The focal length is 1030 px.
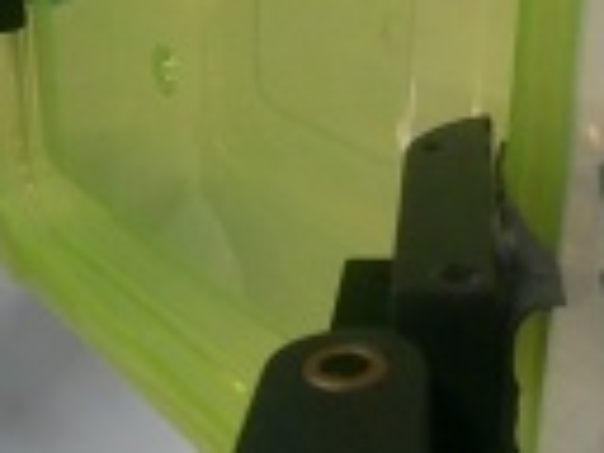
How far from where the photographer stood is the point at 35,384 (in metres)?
0.358

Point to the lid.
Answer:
(252, 7)

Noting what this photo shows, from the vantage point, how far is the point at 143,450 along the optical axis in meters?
0.300

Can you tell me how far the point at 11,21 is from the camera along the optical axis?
0.207 m

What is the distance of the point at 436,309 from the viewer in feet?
0.237

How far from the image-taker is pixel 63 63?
211mm

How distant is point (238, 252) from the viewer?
200 mm
